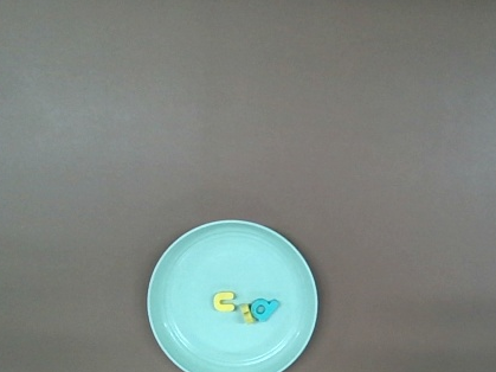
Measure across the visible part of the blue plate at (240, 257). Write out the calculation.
Real size: about 19.8 cm
Edges: (148, 303), (317, 303)
Apparent size = 317 - 148 = 169 px
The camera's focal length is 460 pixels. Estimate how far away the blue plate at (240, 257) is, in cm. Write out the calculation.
Distance from the camera = focal length * real size / apparent size = 460 * 19.8 / 169 = 53.9 cm
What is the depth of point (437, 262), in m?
0.552
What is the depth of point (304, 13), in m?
0.517
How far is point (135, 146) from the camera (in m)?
0.535
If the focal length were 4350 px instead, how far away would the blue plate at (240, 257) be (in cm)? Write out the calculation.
Distance from the camera = focal length * real size / apparent size = 4350 * 19.8 / 169 = 509.6 cm
